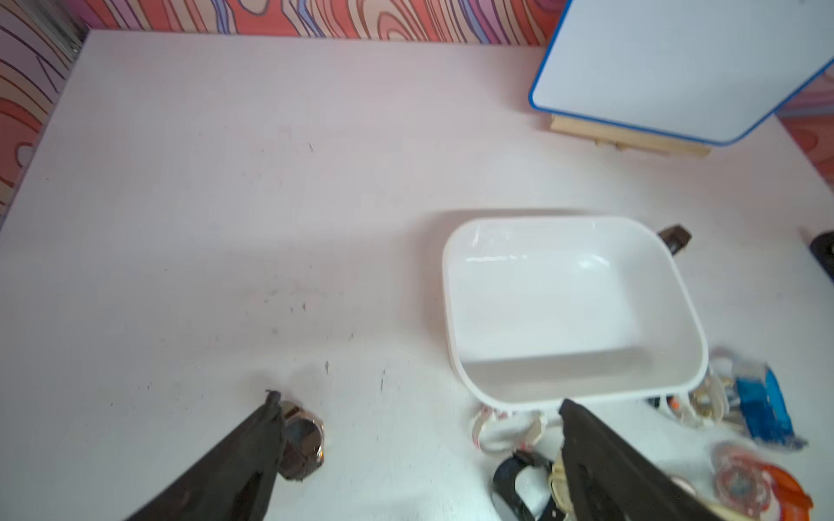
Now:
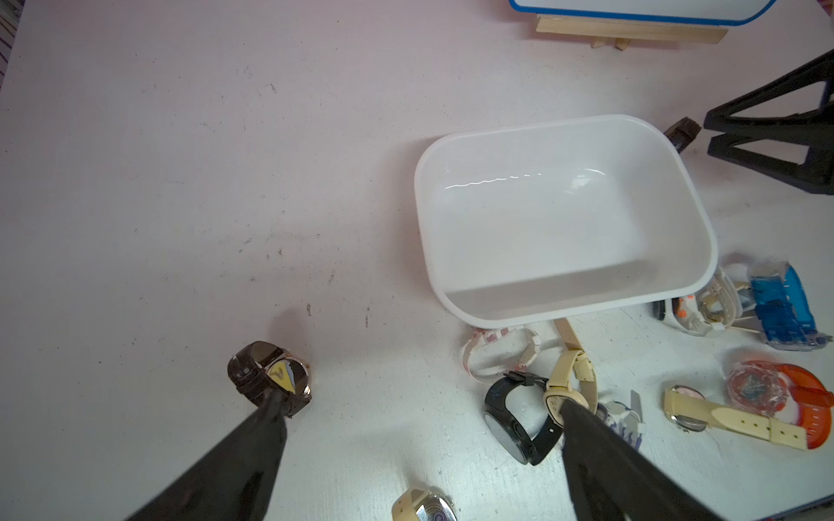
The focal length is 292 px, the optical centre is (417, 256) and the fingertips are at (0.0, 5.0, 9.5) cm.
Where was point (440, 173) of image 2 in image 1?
[465, 248]
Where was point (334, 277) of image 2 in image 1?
[353, 336]
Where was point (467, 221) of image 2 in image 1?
[484, 293]
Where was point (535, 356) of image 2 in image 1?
[541, 435]
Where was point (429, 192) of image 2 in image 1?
[454, 263]
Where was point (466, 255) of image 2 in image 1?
[481, 326]
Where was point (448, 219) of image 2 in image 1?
[468, 290]
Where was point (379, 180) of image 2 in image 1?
[403, 246]
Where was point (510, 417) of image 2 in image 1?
[519, 500]
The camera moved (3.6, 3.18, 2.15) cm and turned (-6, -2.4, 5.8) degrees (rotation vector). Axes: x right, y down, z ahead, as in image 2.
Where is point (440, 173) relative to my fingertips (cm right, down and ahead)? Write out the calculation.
Match in image 1: (465, 248)
Lens distortion: small, but non-square pixels can throw off triangulation
Estimated depth ≈ 31.4 cm
Right of the camera ≈ 2.4 cm
Down from the camera ≈ -8.3 cm
From the fingertips = (right, down, depth) - fingertips = (2.4, -8.3, 31.4) - (0.0, 5.0, 9.5) = (2.4, -13.3, 21.9) cm
Would closing now pinch that exact spot? no
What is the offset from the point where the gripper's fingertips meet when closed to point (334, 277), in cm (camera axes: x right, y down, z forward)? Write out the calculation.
Match in image 1: (353, 336)
Lens distortion: small
Corrected for the turn = (353, 336) rotated by (6, 2.4, -5.8) degrees = (374, 309)
Disparity in x = 374 - 334 = 40 px
Pixels from centre = 374 - 417 = -43 px
Depth = (focal length * move right - pixels from centre * move ahead) / disparity = (292 * 3.6 - (-43) * 2.15) / 40 = (1051.2 - (-92.45)) / 40 = 1143.65 / 40 = 28.6 cm
Right of the camera = (x - centre x) * depth / focal length = (334 - 417) * 28.6 / 292 = -8.1 cm
Down from the camera = (y - centre y) * depth / focal length = (277 - 256) * 28.6 / 292 = 2.1 cm
From the fingertips = (right, down, depth) - fingertips = (-8.1, 2.1, 28.6) - (0.0, 5.0, 9.5) = (-8.1, -2.9, 19.1) cm
Would closing now pinch that exact spot? no
